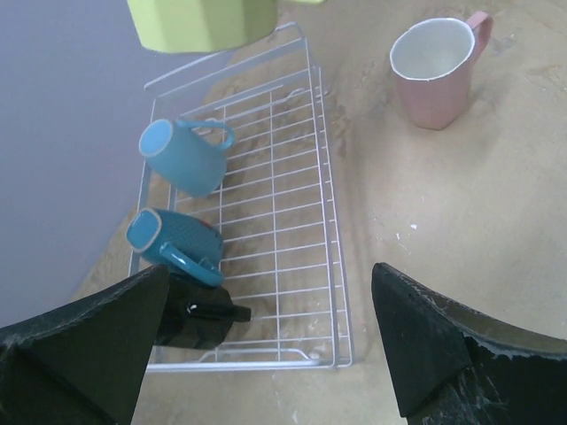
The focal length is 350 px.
Query: For the mug at pixel <434, 57>, is its width over 14 cm?
A: Yes B: No
Result: B: No
Query: Which is nearer in depth, the rack or the mug at pixel <434, 57>?
A: the mug B: the rack
Result: A: the mug
